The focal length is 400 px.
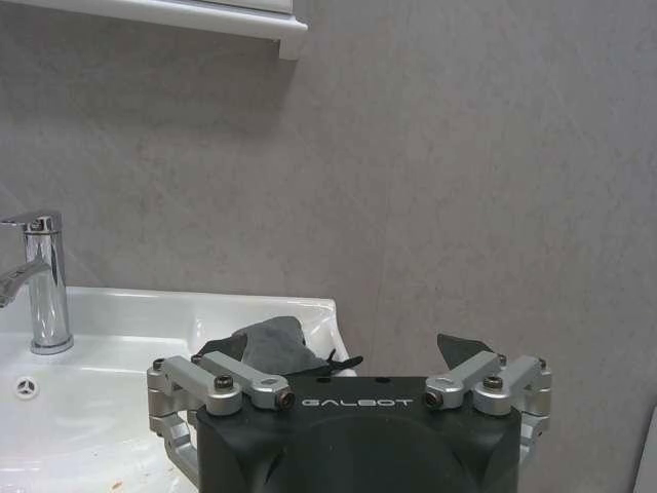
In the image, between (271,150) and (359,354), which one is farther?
(359,354)

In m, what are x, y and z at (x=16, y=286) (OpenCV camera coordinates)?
(-0.346, 0.041, 0.448)

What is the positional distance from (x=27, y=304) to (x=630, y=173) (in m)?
1.004

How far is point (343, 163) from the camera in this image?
627mm

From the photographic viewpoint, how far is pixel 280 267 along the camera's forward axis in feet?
2.121

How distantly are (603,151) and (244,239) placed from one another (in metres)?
0.629

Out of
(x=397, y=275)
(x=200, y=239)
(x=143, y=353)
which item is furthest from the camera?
(x=397, y=275)

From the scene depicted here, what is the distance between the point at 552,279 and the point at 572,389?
0.236 meters

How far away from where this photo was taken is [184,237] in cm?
61.5

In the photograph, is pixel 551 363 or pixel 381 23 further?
pixel 551 363

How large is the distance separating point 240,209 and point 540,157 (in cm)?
50.6

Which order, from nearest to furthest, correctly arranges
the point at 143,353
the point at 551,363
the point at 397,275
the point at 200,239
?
the point at 143,353
the point at 200,239
the point at 397,275
the point at 551,363

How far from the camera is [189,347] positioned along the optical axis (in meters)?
0.591

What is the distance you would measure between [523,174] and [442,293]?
24.3 centimetres

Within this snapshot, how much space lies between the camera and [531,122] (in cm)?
65.4

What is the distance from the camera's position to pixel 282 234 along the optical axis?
63.7 centimetres

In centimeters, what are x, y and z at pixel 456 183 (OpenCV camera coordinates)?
(22.2, -11.0, 65.9)

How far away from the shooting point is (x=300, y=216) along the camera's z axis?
63.4cm

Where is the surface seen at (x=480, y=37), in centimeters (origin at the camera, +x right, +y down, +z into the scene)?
(24.8, -33.2, 61.6)

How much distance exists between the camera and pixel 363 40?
1.946 ft

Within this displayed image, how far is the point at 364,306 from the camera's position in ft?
2.236

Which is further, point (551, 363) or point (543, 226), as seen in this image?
point (551, 363)

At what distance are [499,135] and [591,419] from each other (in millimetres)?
601
